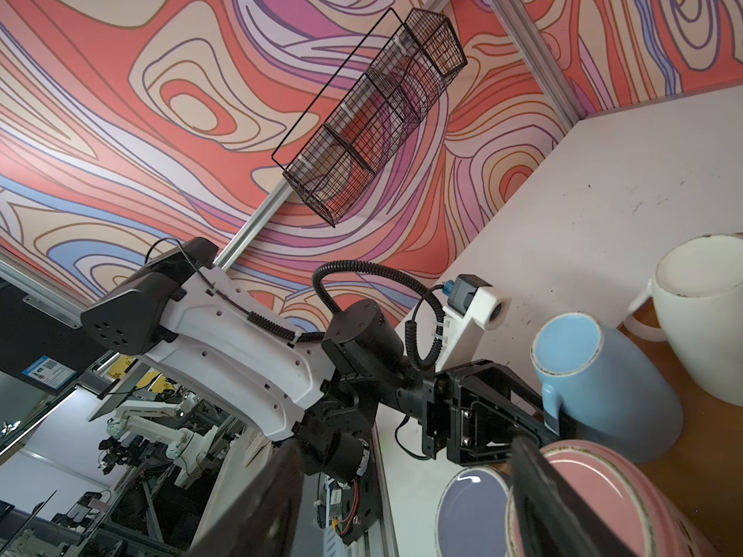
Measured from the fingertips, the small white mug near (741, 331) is 23 cm away.
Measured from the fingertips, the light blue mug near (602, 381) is 19 cm away.
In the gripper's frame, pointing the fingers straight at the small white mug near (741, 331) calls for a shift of 21 cm right and 2 cm down.
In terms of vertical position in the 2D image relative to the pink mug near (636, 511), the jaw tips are further up.
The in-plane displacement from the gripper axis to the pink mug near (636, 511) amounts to 11 cm right and 7 cm down.
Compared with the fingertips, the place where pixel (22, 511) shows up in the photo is lower.
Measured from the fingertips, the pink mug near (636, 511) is 13 cm away.
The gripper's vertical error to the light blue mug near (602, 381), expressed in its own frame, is 7 cm down.
